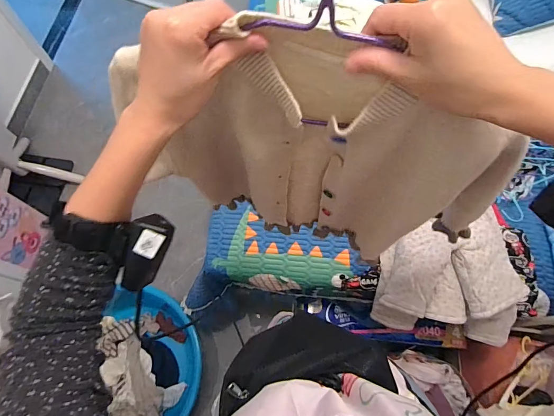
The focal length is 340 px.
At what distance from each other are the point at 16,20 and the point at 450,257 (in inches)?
82.47

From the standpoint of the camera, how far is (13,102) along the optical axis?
64.37 inches

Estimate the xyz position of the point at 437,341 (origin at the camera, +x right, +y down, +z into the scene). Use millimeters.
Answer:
(523, 435, 1110)

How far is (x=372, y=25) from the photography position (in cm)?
24.9

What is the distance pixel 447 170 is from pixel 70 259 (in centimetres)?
35.2

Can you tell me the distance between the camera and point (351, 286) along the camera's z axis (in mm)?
948

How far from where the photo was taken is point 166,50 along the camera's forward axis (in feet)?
0.81

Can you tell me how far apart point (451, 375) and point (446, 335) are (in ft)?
0.39

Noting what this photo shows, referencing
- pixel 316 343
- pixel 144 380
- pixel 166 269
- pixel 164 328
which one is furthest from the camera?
pixel 166 269

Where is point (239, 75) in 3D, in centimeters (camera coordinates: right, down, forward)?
(-3.4, -12.0, 30.9)

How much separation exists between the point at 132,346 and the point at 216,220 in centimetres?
65.7

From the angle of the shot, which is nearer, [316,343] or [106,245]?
[106,245]

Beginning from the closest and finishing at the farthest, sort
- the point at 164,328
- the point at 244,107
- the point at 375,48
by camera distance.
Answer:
the point at 375,48 < the point at 244,107 < the point at 164,328

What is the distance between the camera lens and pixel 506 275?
0.83 m

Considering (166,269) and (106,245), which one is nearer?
(106,245)

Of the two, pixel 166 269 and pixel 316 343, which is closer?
pixel 316 343

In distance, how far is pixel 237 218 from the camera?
101.7 cm

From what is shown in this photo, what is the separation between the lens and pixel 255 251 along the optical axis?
3.204 feet

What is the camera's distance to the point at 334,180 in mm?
427

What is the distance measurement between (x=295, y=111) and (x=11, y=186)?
64.09 inches

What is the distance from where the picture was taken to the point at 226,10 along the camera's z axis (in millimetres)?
261

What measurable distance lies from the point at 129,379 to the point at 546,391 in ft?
4.41

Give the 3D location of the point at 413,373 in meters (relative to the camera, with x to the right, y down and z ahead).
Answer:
(0.438, 0.529, 1.088)
